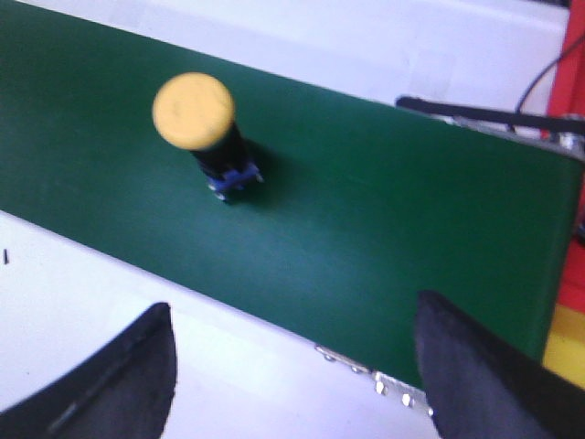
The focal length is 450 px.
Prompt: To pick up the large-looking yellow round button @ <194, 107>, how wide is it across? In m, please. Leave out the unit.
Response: 0.035

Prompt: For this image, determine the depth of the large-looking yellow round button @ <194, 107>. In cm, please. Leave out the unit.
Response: 19.7

